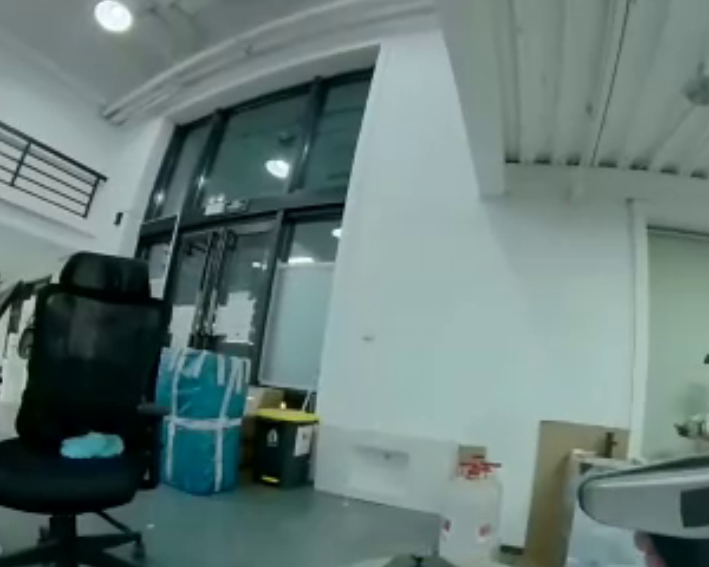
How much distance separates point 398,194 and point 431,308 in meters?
1.026

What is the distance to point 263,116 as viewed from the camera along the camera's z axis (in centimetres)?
463.8

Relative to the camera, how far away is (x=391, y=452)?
7.120ft

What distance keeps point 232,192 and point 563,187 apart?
351.6 cm

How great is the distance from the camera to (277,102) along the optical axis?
4.630 m

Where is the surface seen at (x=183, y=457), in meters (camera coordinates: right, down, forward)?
(-1.066, 0.977, 1.900)

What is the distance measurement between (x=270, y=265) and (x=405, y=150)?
165.2 centimetres

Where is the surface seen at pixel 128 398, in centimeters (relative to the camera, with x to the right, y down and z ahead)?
(-79.0, 34.9, 110.9)

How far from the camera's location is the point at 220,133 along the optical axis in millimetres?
4879

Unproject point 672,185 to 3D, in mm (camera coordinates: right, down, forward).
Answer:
(2274, -890, 2099)

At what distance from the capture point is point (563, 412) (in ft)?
6.342

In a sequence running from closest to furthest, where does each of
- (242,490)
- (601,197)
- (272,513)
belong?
(272,513), (242,490), (601,197)

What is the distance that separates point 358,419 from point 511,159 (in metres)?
2.285

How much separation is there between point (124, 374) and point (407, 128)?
2926 millimetres

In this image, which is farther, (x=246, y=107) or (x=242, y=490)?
(x=246, y=107)

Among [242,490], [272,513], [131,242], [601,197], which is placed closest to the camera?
[272,513]

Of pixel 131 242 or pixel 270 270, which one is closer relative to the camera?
pixel 270 270

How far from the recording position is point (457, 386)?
2271 mm

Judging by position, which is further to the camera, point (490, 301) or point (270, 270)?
point (270, 270)

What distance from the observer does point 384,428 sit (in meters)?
2.357

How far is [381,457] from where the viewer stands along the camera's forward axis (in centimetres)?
218.2

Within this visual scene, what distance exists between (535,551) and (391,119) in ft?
12.121

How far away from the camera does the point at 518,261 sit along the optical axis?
2414 millimetres
